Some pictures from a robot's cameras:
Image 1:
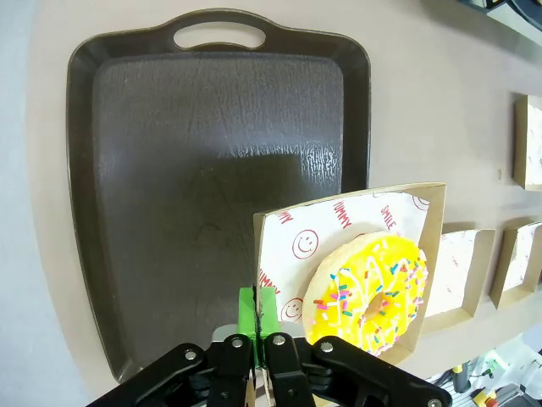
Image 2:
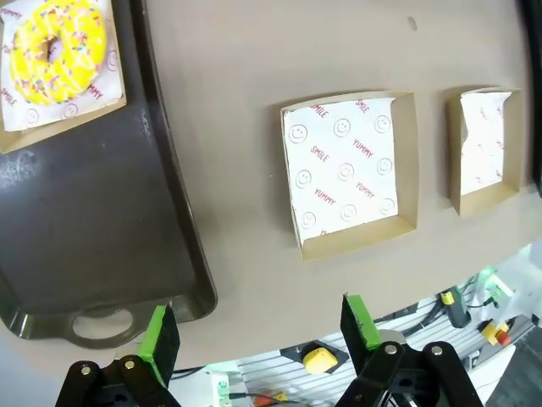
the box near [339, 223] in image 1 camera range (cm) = 16.0
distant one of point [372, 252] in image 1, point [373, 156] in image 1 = point [373, 156] in image 1
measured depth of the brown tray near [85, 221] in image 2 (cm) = 26.3
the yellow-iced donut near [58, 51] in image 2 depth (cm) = 18.1
